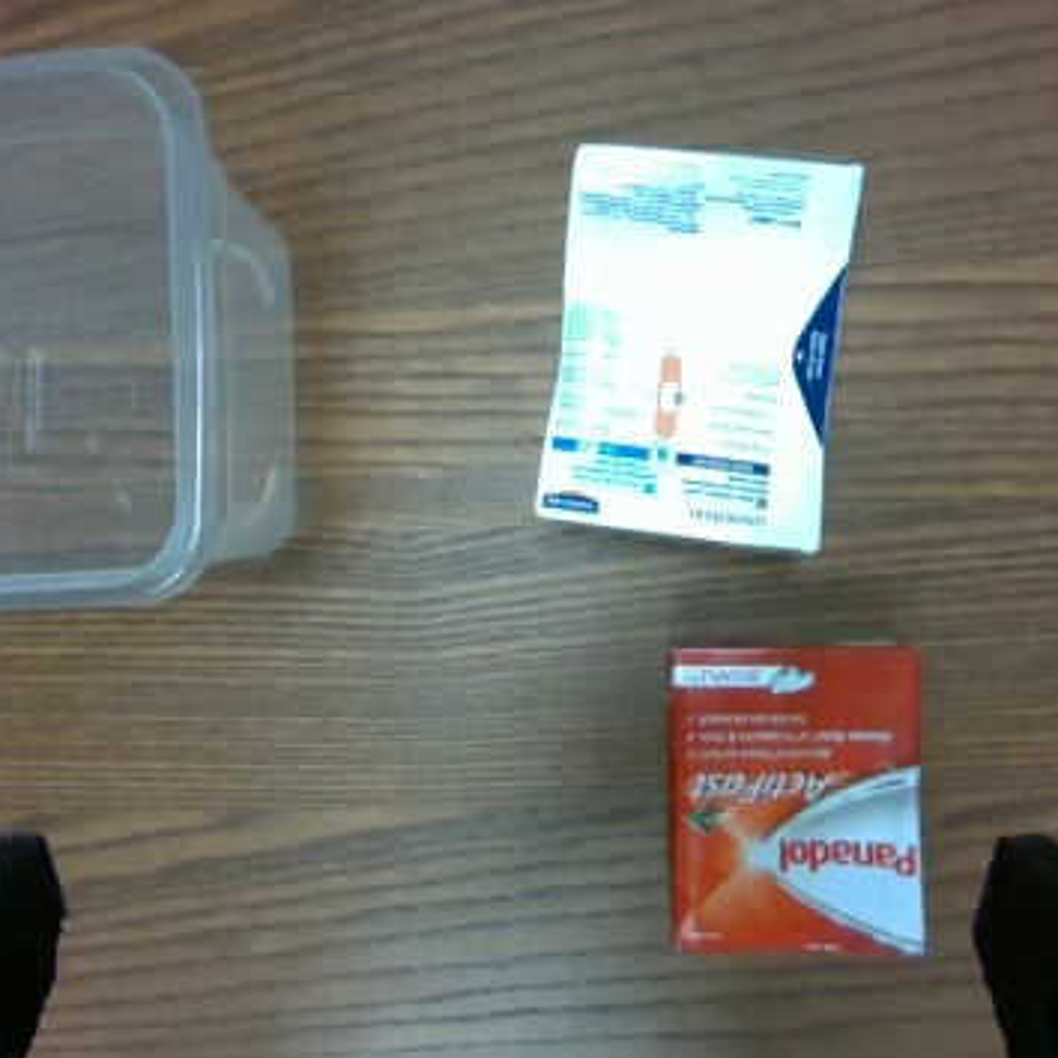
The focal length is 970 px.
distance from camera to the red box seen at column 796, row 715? About 27.5 centimeters
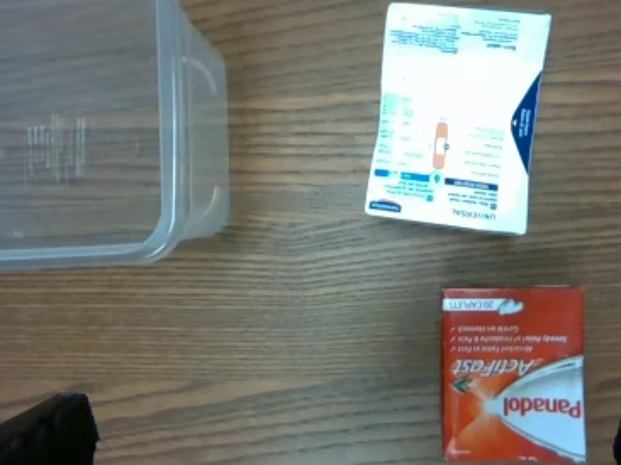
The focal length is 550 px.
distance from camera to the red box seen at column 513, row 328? About 27.5 centimeters
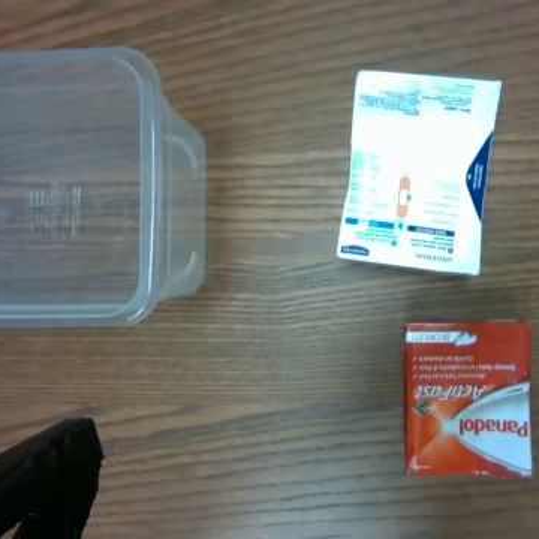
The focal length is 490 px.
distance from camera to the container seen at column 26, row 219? About 34.1 centimeters
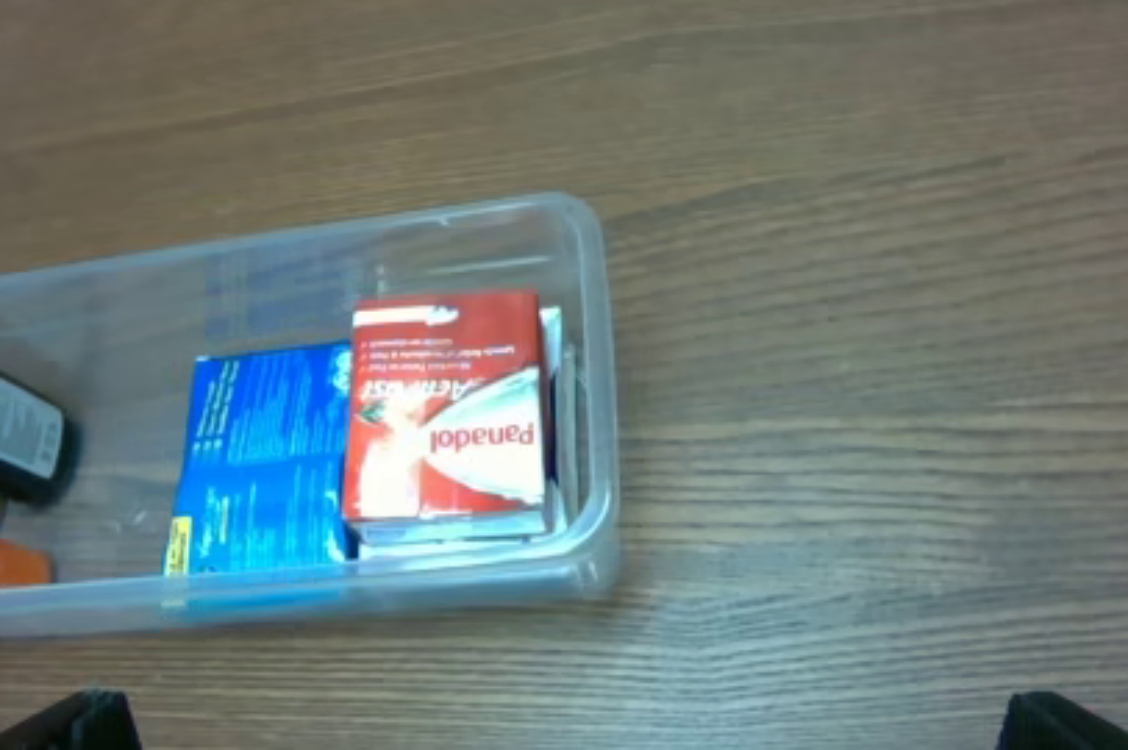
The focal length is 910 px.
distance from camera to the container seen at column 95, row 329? About 38.8 centimeters
